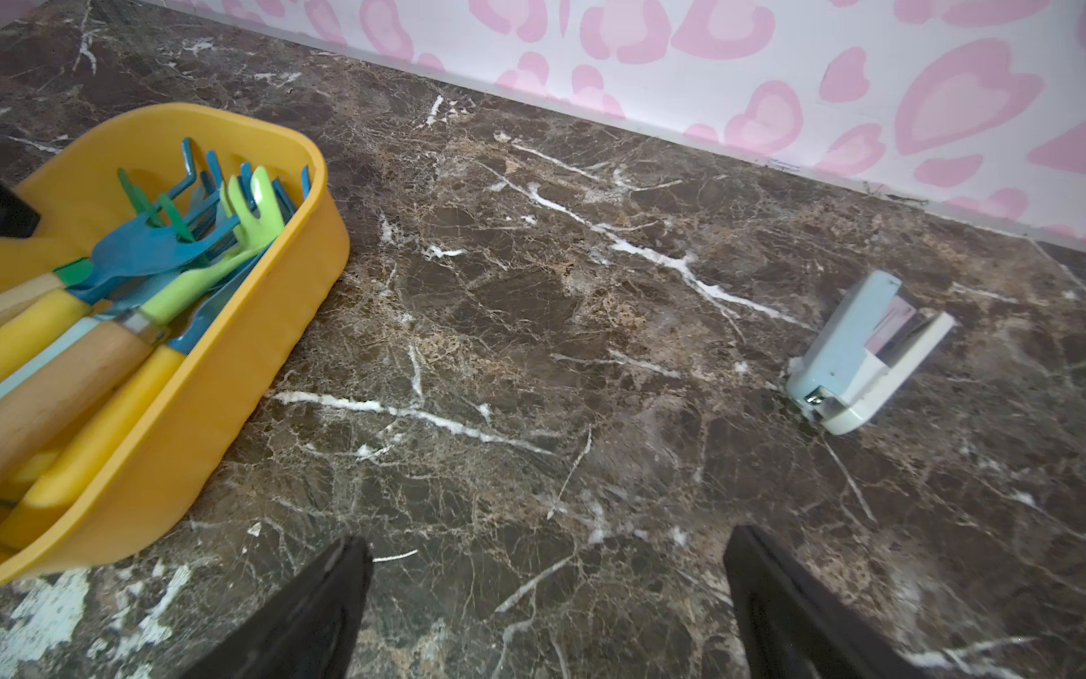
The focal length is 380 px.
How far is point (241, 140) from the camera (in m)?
0.242
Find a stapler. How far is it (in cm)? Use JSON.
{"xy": [857, 361], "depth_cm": 21.7}
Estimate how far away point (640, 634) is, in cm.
18.5
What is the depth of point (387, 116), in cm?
34.7
